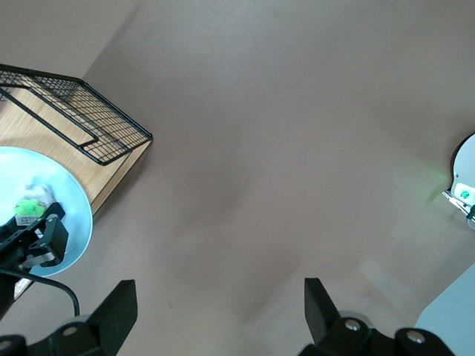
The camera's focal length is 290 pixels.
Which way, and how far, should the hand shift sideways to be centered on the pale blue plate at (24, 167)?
Just about 26.6 cm to the left.

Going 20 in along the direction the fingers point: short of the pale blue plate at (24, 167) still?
no

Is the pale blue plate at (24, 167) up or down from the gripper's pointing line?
Move up.

